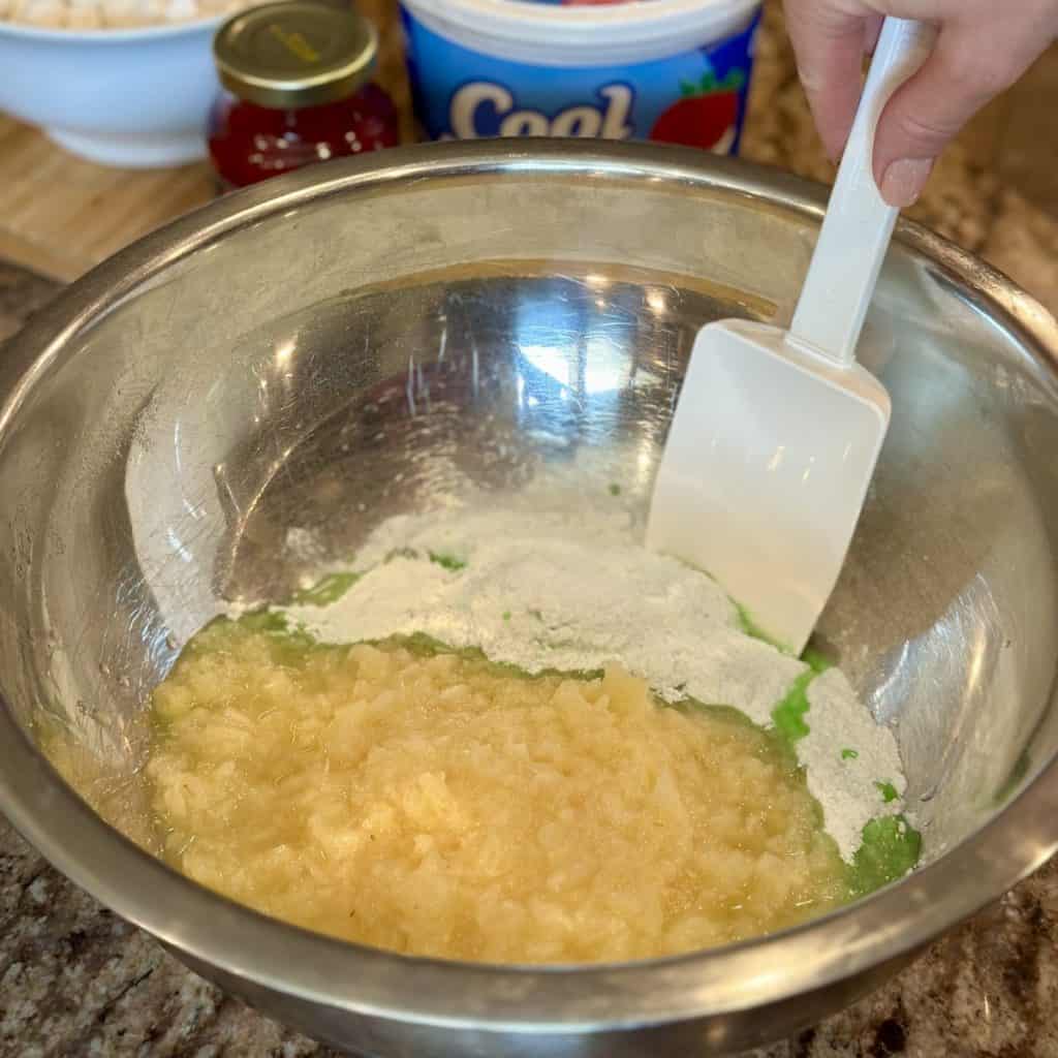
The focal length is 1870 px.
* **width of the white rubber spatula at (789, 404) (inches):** 3
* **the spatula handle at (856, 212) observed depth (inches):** 24
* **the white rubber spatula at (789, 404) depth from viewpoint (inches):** 25
